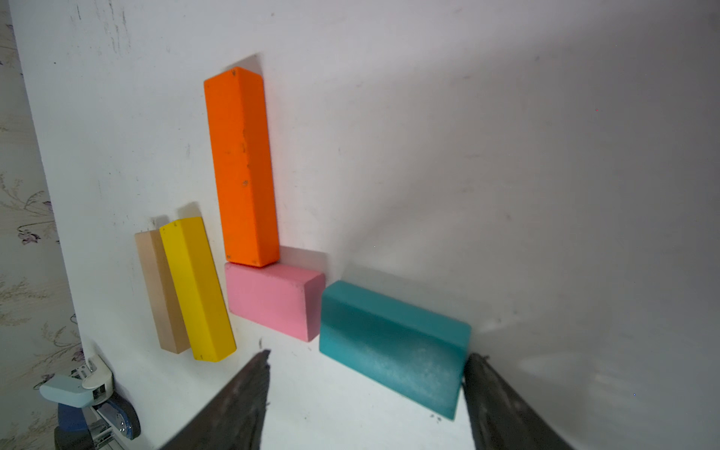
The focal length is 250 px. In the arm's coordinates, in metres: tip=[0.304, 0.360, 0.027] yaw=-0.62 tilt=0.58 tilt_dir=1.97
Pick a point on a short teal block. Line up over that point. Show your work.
Short teal block: at (394, 342)
Going straight down, the gripper lands at: (374, 368)
Offset right in the picture ~ 0.007 m
Offset up in the picture ~ 0.012 m
Picture right, in the arm's axes = (cos(yaw), sin(yaw)) = (cos(-0.62), sin(-0.62)) = (0.814, -0.581)
Picture up, in the arm's axes = (-sin(yaw), cos(yaw)) = (0.581, 0.814)
Move = offset right * picture right + offset up * picture up = 0.007 * (0.814, -0.581) + 0.012 * (0.581, 0.814) = (0.013, 0.006) m
Target = tip + move = (0.304, 0.360) + (0.013, 0.006) = (0.317, 0.366) m
Length of the move = sqrt(0.013**2 + 0.006**2) = 0.014 m
Lined up to begin with (within 0.02 m)? 0.014 < 0.02, so yes
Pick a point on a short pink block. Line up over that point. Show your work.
Short pink block: at (272, 302)
Going straight down, the gripper lands at: (374, 368)
Offset right in the picture ~ -0.056 m
Offset up in the picture ~ 0.011 m
Picture right, in the arm's axes = (cos(yaw), sin(yaw)) = (cos(-0.62), sin(-0.62)) = (0.814, -0.581)
Picture up, in the arm's axes = (-sin(yaw), cos(yaw)) = (0.581, 0.814)
Move = offset right * picture right + offset up * picture up = -0.056 * (0.814, -0.581) + 0.011 * (0.581, 0.814) = (-0.039, 0.041) m
Target = tip + move = (0.304, 0.360) + (-0.039, 0.041) = (0.265, 0.401) m
Length of the move = sqrt((-0.039)**2 + 0.041**2) = 0.057 m
Lined up to begin with (within 0.02 m)? 0.057 >= 0.02, so no
